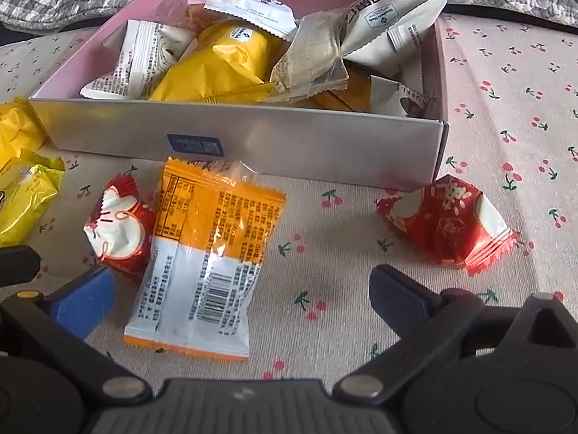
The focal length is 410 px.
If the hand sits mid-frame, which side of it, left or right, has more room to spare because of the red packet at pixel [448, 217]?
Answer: Left.
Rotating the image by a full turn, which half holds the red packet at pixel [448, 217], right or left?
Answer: Right.
